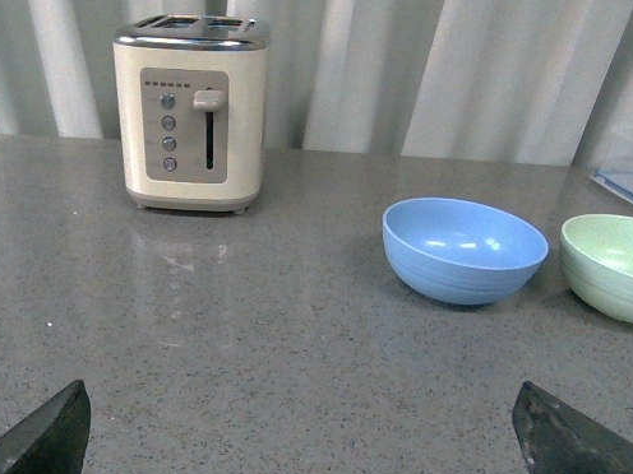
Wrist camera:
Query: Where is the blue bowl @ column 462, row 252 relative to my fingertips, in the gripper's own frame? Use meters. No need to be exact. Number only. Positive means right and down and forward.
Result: (0.19, 0.14, 0.35)
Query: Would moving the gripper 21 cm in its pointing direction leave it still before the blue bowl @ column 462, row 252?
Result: yes
